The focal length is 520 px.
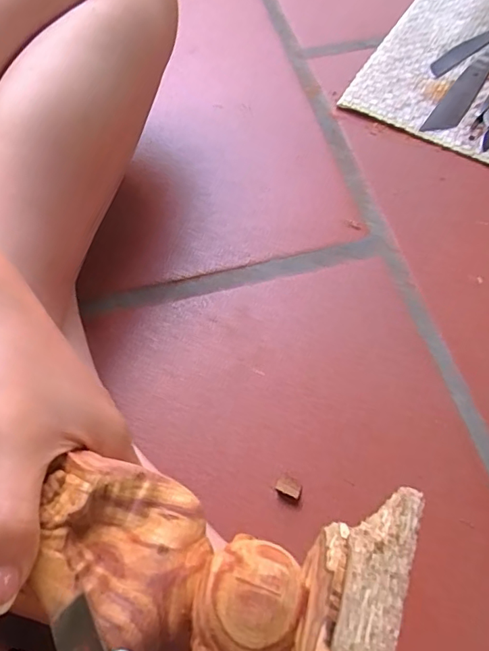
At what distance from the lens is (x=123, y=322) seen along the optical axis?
42.0 cm

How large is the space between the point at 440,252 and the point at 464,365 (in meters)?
0.108

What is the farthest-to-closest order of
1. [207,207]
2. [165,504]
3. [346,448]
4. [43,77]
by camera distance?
[207,207] → [346,448] → [43,77] → [165,504]

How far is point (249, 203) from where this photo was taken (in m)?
0.476

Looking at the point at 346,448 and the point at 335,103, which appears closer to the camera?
the point at 346,448

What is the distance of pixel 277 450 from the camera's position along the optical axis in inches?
14.60

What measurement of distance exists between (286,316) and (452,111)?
30.9 cm

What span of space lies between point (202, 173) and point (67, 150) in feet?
0.618

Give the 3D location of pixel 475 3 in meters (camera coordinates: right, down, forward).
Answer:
(0.301, -0.421, 0.662)

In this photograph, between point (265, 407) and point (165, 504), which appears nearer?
point (165, 504)

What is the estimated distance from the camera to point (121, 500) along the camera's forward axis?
8.07 inches

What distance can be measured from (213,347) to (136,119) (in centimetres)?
17.8

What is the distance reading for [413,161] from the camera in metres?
0.510

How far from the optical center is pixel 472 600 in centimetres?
34.0

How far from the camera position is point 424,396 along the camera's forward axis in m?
0.395

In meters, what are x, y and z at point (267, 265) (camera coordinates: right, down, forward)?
(0.020, -0.052, 0.445)

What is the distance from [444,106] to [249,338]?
13.61 inches

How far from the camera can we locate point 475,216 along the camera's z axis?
1.593 ft

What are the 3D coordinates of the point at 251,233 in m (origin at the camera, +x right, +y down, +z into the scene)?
(0.006, -0.083, 0.461)

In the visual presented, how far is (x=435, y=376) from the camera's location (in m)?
0.404

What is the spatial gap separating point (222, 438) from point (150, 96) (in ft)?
0.833

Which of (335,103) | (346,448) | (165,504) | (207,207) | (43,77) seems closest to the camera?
(165,504)

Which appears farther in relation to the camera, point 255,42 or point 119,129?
point 255,42
